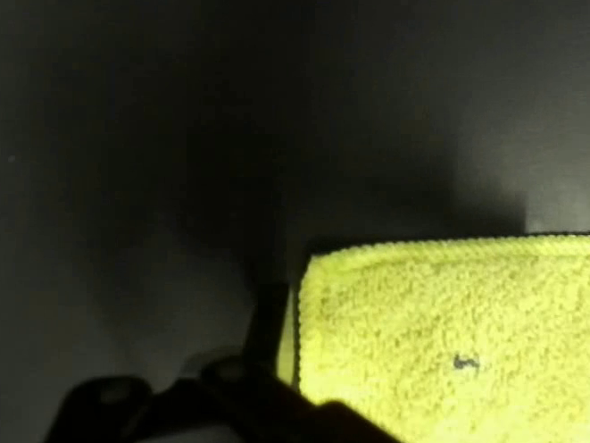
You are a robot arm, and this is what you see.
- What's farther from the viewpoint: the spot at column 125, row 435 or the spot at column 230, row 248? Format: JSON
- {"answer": "spot at column 230, row 248"}
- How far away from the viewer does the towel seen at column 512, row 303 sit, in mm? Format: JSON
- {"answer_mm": 185}
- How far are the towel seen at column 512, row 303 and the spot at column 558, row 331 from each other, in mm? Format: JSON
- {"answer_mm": 19}
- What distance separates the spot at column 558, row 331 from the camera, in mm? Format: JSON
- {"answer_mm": 190}
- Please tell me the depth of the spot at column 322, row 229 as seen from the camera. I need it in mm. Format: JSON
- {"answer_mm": 171}
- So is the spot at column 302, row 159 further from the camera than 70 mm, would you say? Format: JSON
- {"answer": true}
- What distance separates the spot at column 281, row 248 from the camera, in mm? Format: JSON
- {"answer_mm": 170}
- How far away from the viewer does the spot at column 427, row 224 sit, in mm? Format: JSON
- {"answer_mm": 176}
